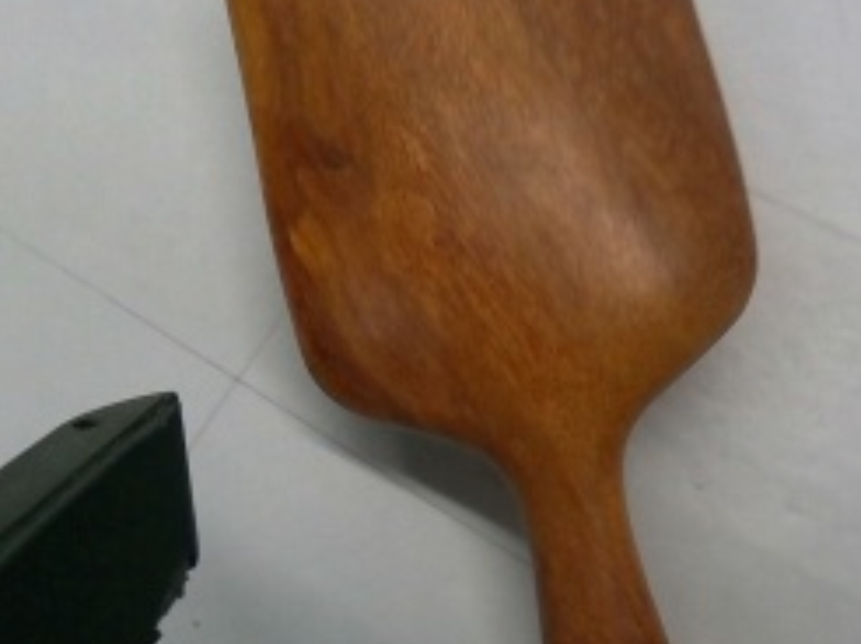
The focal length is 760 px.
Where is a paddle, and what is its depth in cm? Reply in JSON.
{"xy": [505, 183], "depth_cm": 12.4}
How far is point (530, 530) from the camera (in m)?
0.125
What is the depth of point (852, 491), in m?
0.147
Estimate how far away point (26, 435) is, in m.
0.168
